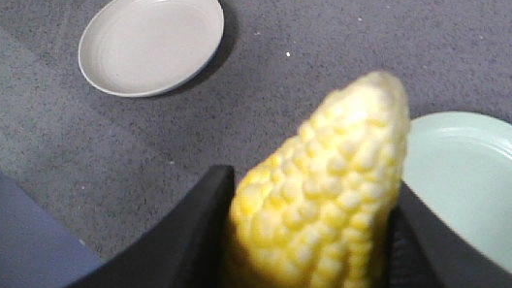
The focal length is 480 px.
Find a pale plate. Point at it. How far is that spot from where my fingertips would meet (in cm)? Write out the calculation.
Where the fingertips would meet: pixel (301, 200), depth ≈ 12.0 cm
Pale plate: pixel (150, 40), depth ≈ 66.2 cm
Forward = object depth - fingertip depth = 66.2 - 12.0 = 54.2 cm
Right of the fingertips ≈ -20.6 cm
Down from the fingertips ≈ -8.5 cm
Total distance = √(forward² + right² + down²) = √(54.2² + (-20.6)² + (-8.5)²) = 58.6 cm
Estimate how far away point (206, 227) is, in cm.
8.8
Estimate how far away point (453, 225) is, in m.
0.450
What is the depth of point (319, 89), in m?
0.571
